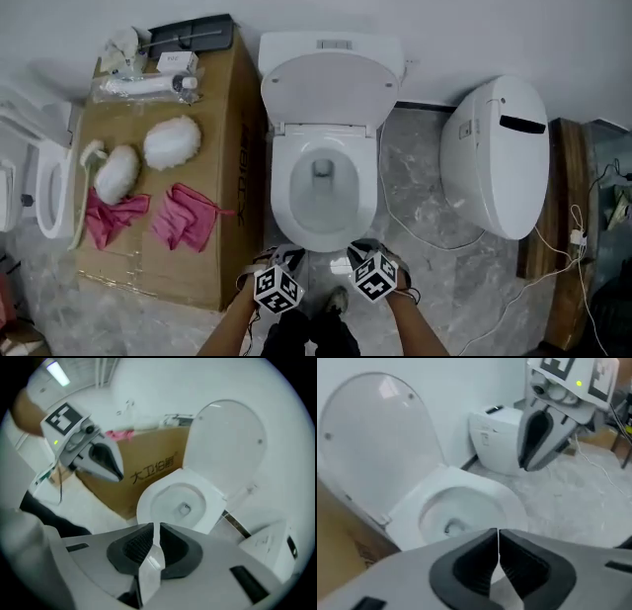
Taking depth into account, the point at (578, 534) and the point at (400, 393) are 109.9 cm apart.
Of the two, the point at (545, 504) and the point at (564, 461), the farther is the point at (564, 461).
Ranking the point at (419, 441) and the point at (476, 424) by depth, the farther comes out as the point at (476, 424).
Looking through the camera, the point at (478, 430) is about 85.1 cm away.
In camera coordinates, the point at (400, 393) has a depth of 30.2 cm.
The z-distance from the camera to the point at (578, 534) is 54.7 cm.
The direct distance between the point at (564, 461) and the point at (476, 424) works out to 95.4 cm.
